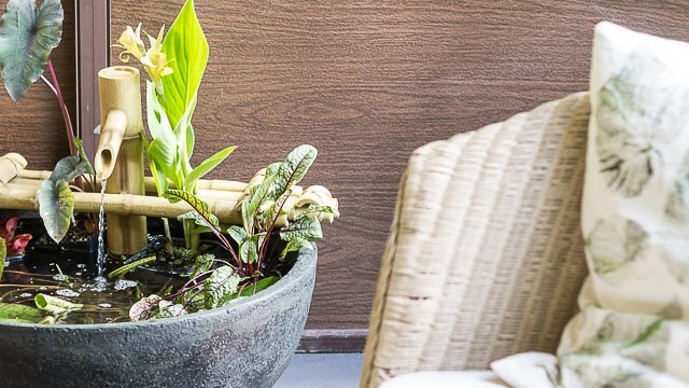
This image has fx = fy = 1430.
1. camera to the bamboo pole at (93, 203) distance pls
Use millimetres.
2009 mm, roughly.
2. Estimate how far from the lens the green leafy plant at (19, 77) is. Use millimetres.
That's 1866 mm.
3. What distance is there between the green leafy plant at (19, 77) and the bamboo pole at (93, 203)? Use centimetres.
Roughly 22.9 cm.
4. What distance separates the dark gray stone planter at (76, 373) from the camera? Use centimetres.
Depth: 171.7 cm.
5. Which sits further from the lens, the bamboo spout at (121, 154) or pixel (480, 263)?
The bamboo spout at (121, 154) is more distant.
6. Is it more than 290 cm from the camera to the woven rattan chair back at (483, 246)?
No
